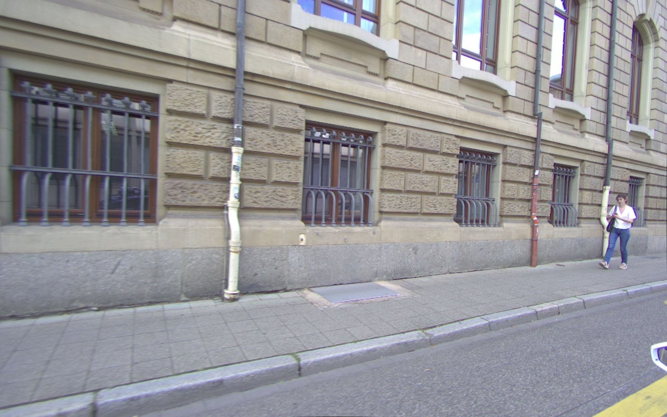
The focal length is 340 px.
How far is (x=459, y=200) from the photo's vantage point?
7213mm

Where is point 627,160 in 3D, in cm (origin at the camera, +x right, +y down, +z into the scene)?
(944, -159, 1107)

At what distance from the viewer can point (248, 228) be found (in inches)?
189

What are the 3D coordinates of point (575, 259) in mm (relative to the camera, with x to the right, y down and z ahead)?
(6347, 1229, 9053)

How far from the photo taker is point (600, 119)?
9883 mm

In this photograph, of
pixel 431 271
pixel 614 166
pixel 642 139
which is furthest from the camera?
pixel 642 139

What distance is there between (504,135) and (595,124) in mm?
4414

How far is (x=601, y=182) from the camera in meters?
10.2

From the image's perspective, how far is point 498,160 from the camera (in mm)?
7930

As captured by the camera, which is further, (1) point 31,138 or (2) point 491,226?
(2) point 491,226

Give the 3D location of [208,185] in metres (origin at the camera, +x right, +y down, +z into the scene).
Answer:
(-1.72, -0.33, 4.62)

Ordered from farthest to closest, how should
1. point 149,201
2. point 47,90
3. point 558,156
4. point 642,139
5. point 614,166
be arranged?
point 642,139, point 614,166, point 558,156, point 149,201, point 47,90

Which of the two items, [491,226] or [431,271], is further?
[491,226]

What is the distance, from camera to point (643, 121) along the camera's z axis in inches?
472

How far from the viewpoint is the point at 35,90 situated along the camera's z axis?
466 cm

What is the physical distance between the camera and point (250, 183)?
492 cm

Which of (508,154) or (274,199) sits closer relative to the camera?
(274,199)

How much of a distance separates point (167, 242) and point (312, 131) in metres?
2.79

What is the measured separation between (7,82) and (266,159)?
9.76 feet

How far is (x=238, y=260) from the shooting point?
475 centimetres

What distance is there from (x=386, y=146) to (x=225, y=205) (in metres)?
2.99

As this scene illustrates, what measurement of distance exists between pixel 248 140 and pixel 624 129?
12453 millimetres

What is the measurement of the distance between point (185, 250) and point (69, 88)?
89.7 inches
